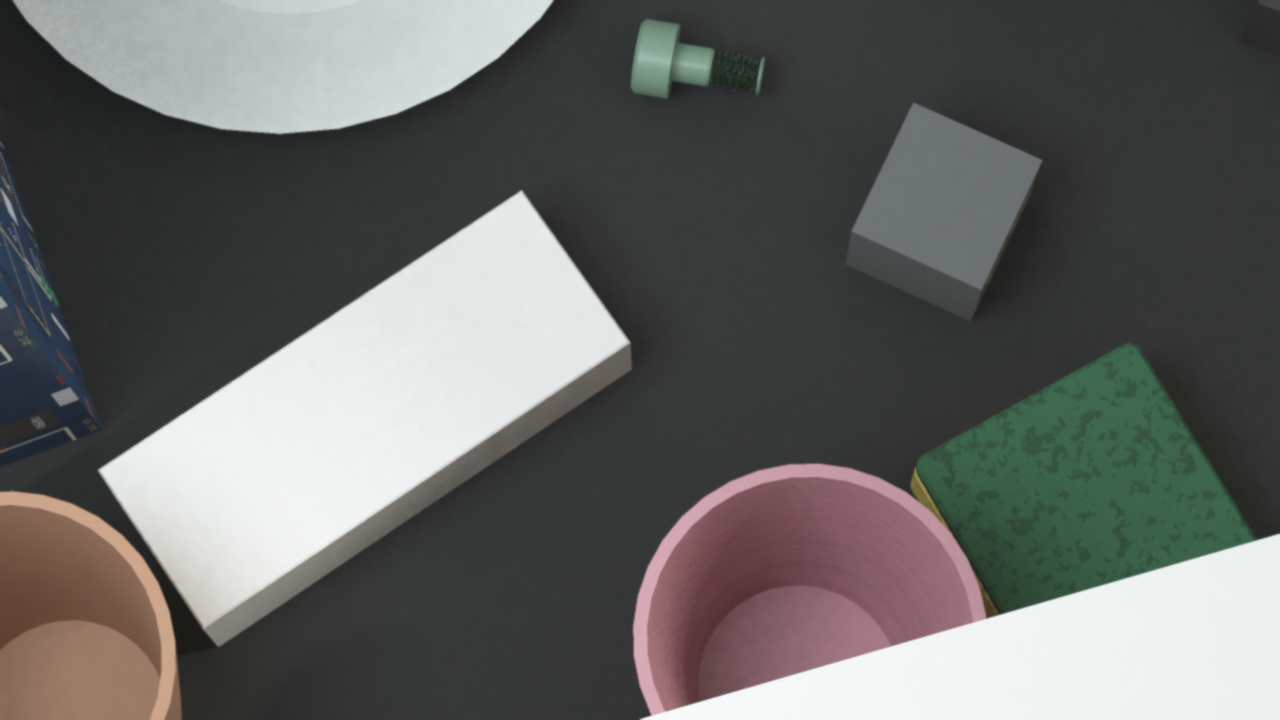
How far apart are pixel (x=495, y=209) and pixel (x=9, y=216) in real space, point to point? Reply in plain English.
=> Roughly 117 millimeters in a straight line.
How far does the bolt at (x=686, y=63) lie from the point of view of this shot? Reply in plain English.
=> It's roughly 822 millimeters from the lens.
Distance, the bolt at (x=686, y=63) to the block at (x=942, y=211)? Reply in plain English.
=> Just about 78 millimeters.
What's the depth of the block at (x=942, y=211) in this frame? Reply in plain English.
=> The camera is 795 millimeters from the block at (x=942, y=211).
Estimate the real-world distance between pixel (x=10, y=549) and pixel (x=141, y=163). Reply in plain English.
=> Best guess: 127 millimeters.
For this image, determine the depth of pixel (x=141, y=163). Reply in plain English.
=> 832 millimeters.
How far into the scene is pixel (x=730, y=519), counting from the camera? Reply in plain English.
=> Somewhere near 743 millimeters.
